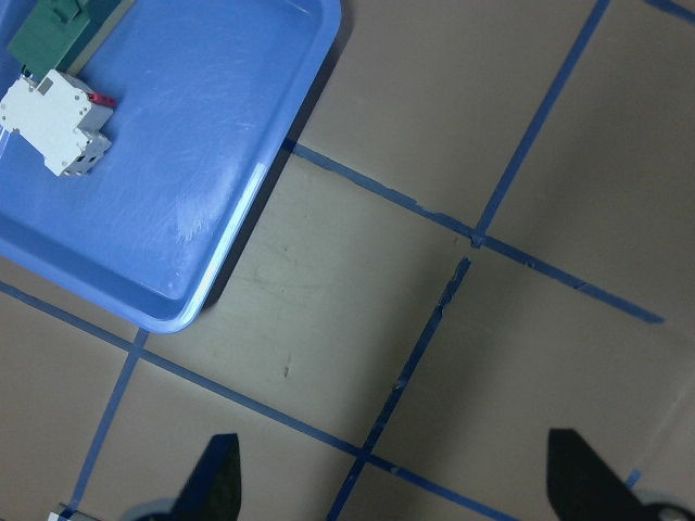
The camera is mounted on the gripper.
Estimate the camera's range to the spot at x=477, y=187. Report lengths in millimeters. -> About 441 mm
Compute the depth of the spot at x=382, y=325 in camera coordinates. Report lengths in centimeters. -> About 46.8 cm
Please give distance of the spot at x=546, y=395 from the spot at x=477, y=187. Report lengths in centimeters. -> About 20.8 cm
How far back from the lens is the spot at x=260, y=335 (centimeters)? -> About 47.5 cm
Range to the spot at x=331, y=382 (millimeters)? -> About 480 mm
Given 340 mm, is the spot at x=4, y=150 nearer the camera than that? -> No
